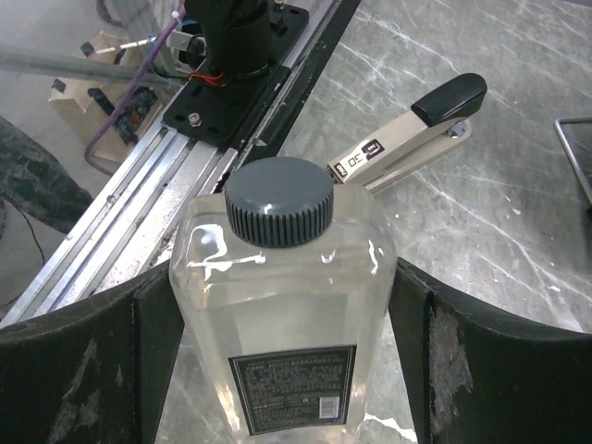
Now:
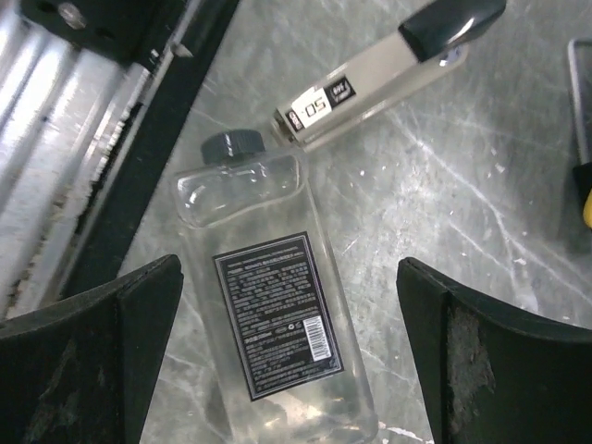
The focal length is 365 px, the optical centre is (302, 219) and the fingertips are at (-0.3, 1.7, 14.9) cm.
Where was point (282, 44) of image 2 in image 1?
[331, 133]
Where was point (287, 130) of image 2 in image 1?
[336, 177]
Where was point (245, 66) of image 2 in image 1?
[304, 147]
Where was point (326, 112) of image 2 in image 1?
[363, 162]
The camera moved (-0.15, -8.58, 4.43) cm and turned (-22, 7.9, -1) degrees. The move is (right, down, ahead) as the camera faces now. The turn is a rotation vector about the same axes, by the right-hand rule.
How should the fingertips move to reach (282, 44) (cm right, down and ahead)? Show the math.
Match in image 1: (331, 133)
Lens distortion: small
Corrected for the turn = (331, 133) rotated by (22, -7.9, 1) degrees = (284, -39)
Disparity in y = -39 - 44 = -83 px
Pixels from centre = -39 - 219 = -258 px
Depth = (focal length * move down - pixels from centre * move ahead) / disparity = (365 * (-8.58) - (-258) * 4.43) / (-83) = (-3131.7 - (-1142.94)) / (-83) = -1988.76 / (-83) = 24.0 cm
Right of the camera = (x - centre x) * depth / focal length = (282 - 302) * 24.0 / 365 = -1.3 cm
Down from the camera = (y - centre y) * depth / focal length = (44 - 219) * 24.0 / 365 = -11.5 cm
Offset = (right, down, depth) - fingertips = (-1.3, -11.5, 24.0) - (-0.3, 1.7, 14.9) = (-1.0, -13.2, 9.1) cm
Would the fingertips close on that exact spot? no
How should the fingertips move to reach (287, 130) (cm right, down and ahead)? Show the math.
Match in image 1: (336, 177)
Lens distortion: small
Corrected for the turn = (336, 177) rotated by (22, -7.9, 1) degrees = (288, 21)
Disparity in y = 21 - 130 = -109 px
Pixels from centre = 21 - 219 = -198 px
Depth = (focal length * move down - pixels from centre * move ahead) / disparity = (365 * (-8.58) - (-198) * 4.43) / (-109) = (-3131.7 - (-877.14)) / (-109) = -2254.56 / (-109) = 20.7 cm
Right of the camera = (x - centre x) * depth / focal length = (287 - 302) * 20.7 / 365 = -0.9 cm
Down from the camera = (y - centre y) * depth / focal length = (130 - 219) * 20.7 / 365 = -5.0 cm
Offset = (right, down, depth) - fingertips = (-0.9, -5.0, 20.7) - (-0.3, 1.7, 14.9) = (-0.6, -6.7, 5.8) cm
Would the fingertips close on that exact spot? no
